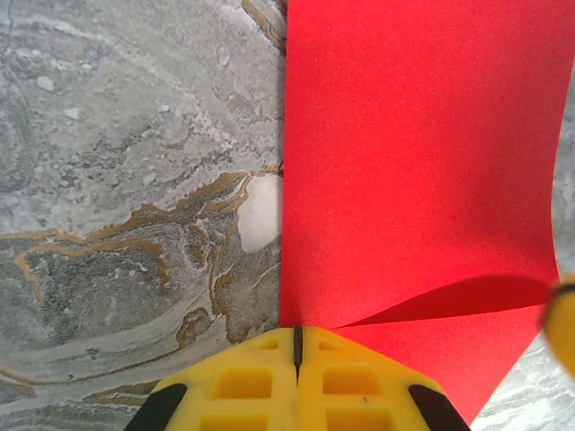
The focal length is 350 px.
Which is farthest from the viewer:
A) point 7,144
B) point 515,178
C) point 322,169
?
point 515,178

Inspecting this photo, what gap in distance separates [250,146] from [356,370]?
0.177 ft

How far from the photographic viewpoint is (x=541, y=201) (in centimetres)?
11.6

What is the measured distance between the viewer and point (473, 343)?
0.382 feet

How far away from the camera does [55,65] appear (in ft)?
0.223

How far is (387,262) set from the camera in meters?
0.100

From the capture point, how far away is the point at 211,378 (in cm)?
6.6

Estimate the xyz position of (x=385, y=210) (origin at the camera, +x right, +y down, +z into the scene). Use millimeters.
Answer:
(26, -2, 97)

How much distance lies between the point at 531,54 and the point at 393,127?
0.052m

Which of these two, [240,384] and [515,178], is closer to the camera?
[240,384]

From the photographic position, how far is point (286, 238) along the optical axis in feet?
0.290

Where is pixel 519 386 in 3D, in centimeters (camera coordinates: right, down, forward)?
(8.4, 6.3, 12.8)

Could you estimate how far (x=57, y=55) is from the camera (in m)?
0.068

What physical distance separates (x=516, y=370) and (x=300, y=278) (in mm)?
95

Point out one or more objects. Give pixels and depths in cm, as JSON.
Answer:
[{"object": "sheet", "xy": [413, 180], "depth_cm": 9.8}]

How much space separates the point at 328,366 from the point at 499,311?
0.256ft

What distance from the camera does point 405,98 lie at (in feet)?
0.303

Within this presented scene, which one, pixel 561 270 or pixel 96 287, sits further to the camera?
pixel 561 270
